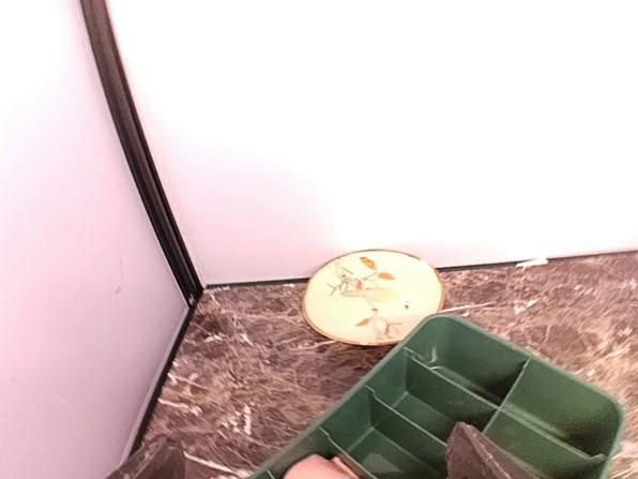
How far forward must the end effector still travel before its fingertips draw even with the green compartment tray at (x=435, y=380)? Answer: Still 20.3 cm.
Is the green compartment tray at (x=435, y=380) left or right of the gripper, and by how much? Answer: For the green compartment tray at (x=435, y=380): 12.5 cm to the right.
